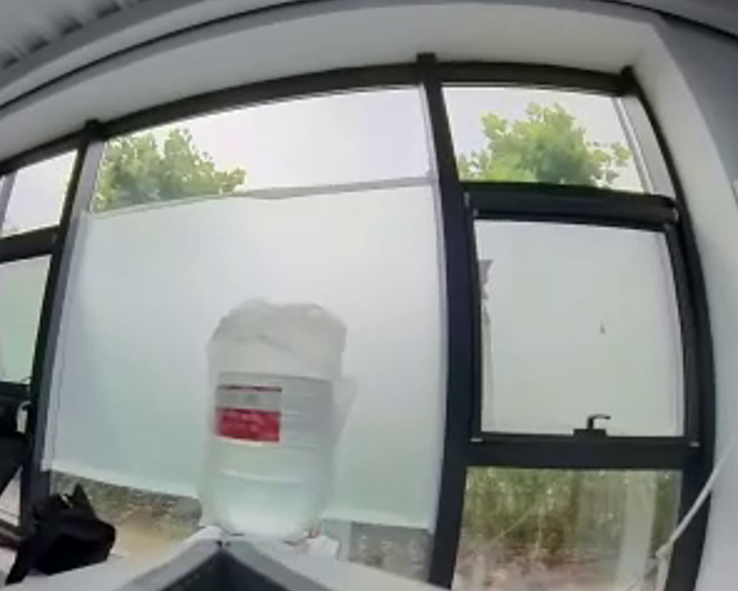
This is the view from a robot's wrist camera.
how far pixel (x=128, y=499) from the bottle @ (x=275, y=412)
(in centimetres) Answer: Looks like 107 centimetres.
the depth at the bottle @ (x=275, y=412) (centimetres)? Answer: The camera is 60 centimetres from the bottle @ (x=275, y=412).
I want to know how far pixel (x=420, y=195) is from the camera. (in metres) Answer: The depth is 1.42 metres.
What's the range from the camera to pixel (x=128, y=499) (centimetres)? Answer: Looks like 110 centimetres.
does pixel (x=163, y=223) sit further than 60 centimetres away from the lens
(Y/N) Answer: Y
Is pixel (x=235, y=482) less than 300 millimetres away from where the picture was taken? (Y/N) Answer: N
